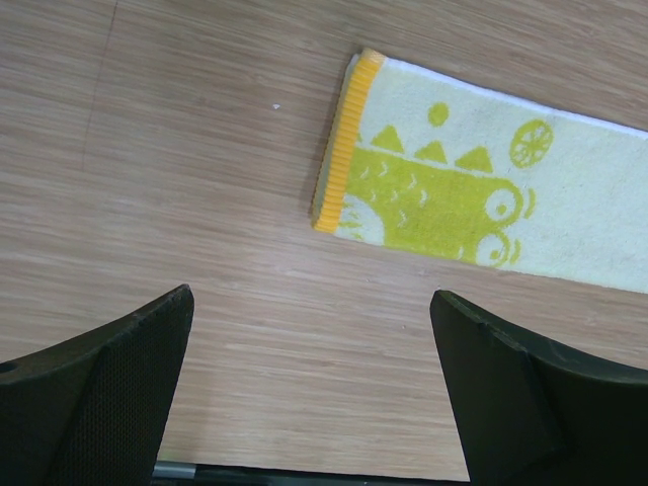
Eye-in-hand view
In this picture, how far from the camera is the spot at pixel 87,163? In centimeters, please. Approximately 25.0 cm.
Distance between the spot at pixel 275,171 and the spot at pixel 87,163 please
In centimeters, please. Looks like 11.9 cm.
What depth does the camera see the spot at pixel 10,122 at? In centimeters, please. The camera is 23.7 cm from the spot at pixel 10,122.
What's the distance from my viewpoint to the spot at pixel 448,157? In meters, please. The depth is 0.280 m.
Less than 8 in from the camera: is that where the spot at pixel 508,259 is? no
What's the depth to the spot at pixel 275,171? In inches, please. It's roughly 10.6 in from the lens.
